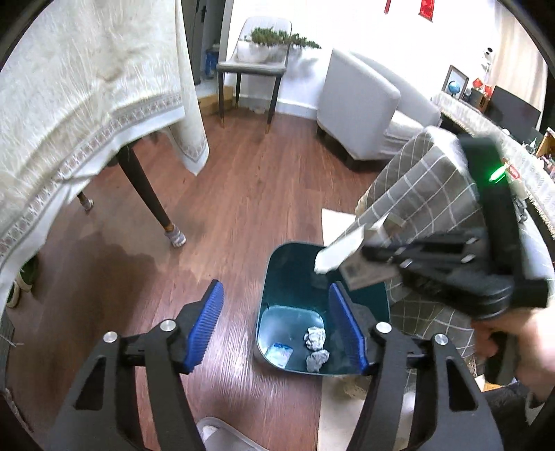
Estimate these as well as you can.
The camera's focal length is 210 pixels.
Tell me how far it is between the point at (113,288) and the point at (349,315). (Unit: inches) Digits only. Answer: 28
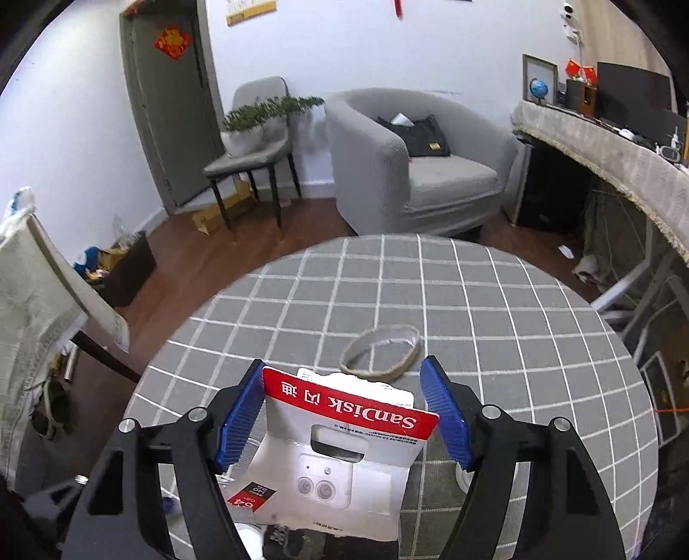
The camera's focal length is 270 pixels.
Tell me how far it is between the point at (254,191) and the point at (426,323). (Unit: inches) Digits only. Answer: 65
